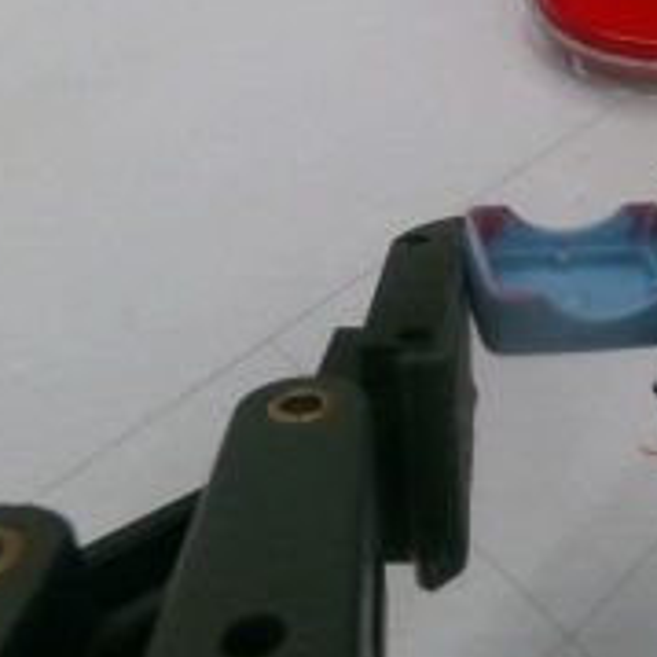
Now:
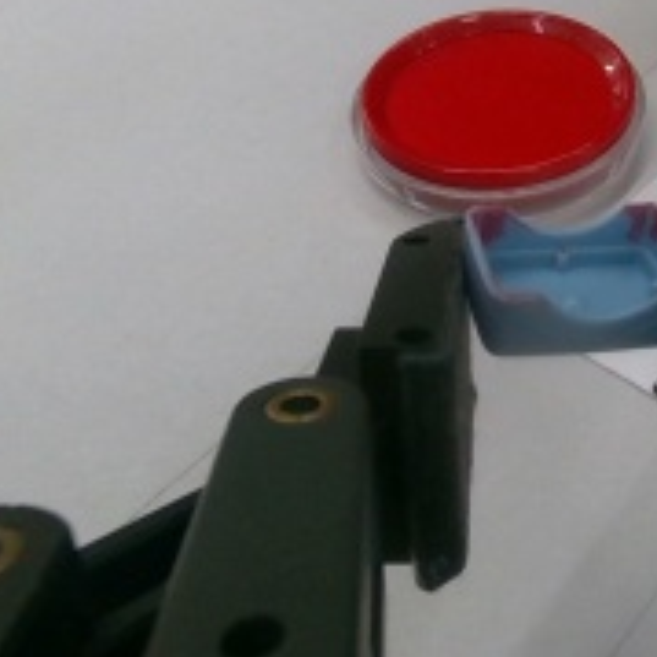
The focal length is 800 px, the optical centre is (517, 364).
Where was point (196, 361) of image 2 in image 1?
[382, 179]
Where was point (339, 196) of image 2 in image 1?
[507, 60]
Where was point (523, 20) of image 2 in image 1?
out of view
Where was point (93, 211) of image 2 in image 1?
[284, 52]
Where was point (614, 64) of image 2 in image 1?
out of view
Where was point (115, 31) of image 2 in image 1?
out of view
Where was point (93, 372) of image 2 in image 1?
[291, 179]
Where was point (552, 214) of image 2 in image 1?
out of view
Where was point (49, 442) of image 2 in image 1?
[255, 229]
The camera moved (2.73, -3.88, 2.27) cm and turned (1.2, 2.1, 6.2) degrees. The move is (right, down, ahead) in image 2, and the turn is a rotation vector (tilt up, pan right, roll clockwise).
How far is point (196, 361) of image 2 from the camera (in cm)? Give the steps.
In image 1: (382, 179)
Lens distortion: small
With the camera's turn undone = (382, 179) rotated by (-1.2, -2.1, -6.2) degrees = (334, 213)
Parallax in y = 213 - 361 = -148 px
Pixels from centre = 213 - 364 = -151 px
Depth = (focal length * move down - pixels from centre * move ahead) / parallax = (800 * (-3.88) - (-151) * 2.27) / (-148) = (-3104 - (-342.77)) / (-148) = -2761.23 / (-148) = 18.7 cm
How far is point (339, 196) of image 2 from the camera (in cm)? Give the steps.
In image 1: (507, 60)
Lens distortion: small
With the camera's turn undone = (507, 60) rotated by (-1.2, -2.1, -6.2) degrees = (446, 83)
Parallax in y = 83 - 196 = -113 px
Pixels from centre = 83 - 364 = -281 px
Depth = (focal length * move down - pixels from centre * move ahead) / parallax = (800 * (-3.88) - (-281) * 2.27) / (-113) = (-3104 - (-637.87)) / (-113) = -2466.13 / (-113) = 21.8 cm
